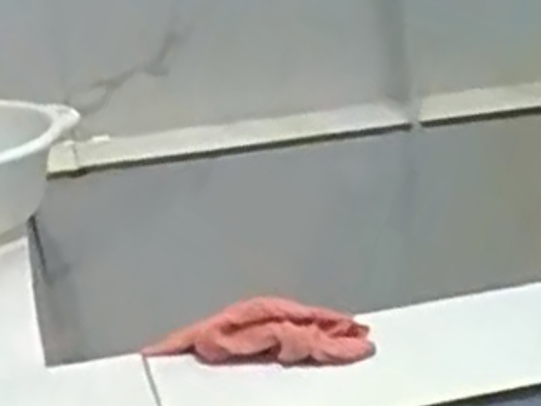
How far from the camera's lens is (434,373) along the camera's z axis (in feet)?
2.552

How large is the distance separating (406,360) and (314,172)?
391mm

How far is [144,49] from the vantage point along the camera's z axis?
1231 millimetres

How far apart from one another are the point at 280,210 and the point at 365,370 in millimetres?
397

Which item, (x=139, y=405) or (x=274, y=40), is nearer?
(x=139, y=405)

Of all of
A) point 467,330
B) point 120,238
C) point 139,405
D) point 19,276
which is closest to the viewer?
point 139,405

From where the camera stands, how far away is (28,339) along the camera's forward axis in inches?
31.36

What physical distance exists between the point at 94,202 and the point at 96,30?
0.711ft

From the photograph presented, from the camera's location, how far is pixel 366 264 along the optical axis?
111.8 centimetres

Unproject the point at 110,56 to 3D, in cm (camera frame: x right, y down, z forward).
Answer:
(-17.7, -16.2, 125.1)

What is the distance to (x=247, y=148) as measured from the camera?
1.180 m

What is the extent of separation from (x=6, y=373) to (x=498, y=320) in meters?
0.349

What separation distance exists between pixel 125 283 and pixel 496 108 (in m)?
0.513

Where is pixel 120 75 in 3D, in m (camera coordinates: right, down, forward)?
(-0.167, -0.142, 1.258)

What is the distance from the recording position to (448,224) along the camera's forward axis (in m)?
1.067

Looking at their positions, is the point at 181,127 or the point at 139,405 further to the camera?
the point at 181,127

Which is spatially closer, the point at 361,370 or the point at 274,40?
the point at 361,370

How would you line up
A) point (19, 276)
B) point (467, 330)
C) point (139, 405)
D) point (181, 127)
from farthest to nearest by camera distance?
1. point (181, 127)
2. point (19, 276)
3. point (467, 330)
4. point (139, 405)

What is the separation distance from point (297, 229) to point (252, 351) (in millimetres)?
420

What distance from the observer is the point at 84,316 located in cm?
114.7

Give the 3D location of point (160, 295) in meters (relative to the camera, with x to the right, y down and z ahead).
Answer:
(-0.109, 0.092, 1.114)

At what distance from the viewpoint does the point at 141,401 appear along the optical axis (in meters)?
0.728

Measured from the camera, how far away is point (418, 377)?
2.563 ft
